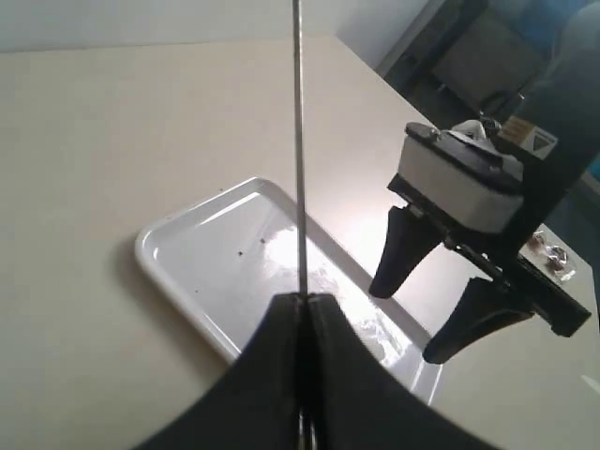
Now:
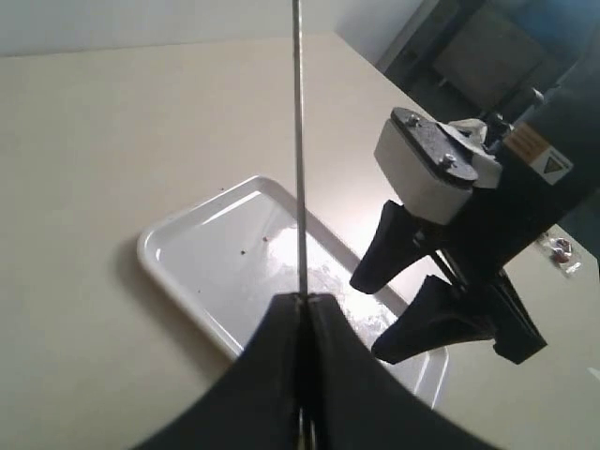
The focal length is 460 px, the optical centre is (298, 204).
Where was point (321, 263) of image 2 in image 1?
[318, 266]
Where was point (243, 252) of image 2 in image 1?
[240, 253]
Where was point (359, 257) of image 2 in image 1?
[358, 260]
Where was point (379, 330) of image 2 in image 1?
[375, 334]
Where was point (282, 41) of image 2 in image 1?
[283, 43]
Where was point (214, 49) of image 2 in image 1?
[215, 49]
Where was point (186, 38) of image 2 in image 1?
[187, 39]
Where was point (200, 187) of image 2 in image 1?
[198, 188]
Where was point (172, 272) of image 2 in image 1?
[170, 272]
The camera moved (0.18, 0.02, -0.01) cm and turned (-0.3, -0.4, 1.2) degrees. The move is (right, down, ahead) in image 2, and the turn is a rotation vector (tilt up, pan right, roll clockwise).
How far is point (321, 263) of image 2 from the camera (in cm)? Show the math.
Same point in image 1: (318, 266)
Lens distortion: small
Without the rotation = (318, 266) rotated by (0.3, 0.4, -1.2) degrees = (322, 263)
Disparity in x = 322 - 321 = 1 px, too small to triangulate
Depth by eye ≈ 43.7 cm
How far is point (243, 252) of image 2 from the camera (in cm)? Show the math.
Same point in image 1: (240, 253)
Lens distortion: small
Without the rotation = (240, 253) rotated by (0.3, 0.4, -1.2) degrees = (244, 252)
Disparity in x = 244 - 243 = 1 px, too small to triangulate
Depth by eye ≈ 38.9 cm
